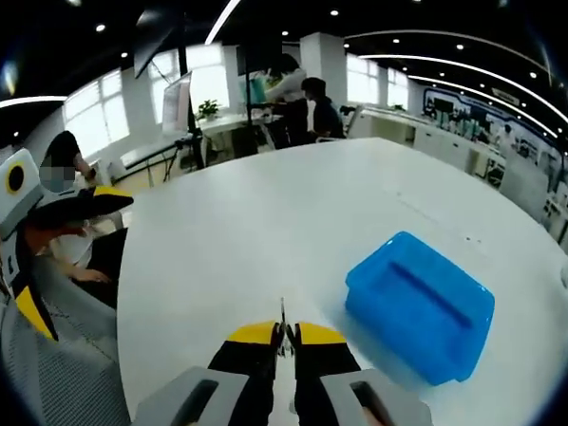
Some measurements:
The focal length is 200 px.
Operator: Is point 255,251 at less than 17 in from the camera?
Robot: yep
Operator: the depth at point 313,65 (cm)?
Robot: about 307.2 cm
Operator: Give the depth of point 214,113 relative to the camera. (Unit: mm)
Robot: about 2619 mm
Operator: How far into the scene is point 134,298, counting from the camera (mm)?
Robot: about 211 mm
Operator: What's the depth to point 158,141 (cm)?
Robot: about 66.9 cm
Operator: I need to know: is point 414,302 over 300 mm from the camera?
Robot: nope
